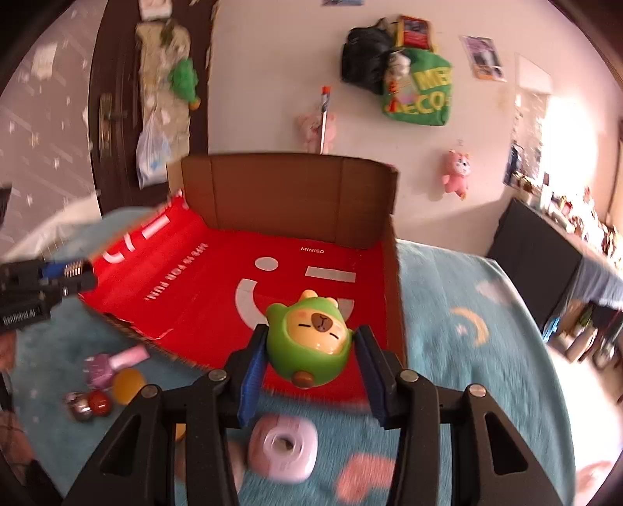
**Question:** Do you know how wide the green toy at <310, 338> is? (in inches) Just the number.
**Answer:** 1.5

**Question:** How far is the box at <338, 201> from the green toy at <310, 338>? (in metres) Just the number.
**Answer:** 0.265

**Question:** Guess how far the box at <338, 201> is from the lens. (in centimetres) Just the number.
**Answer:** 32.7

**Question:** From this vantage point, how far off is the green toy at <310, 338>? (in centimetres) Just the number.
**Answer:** 9.6

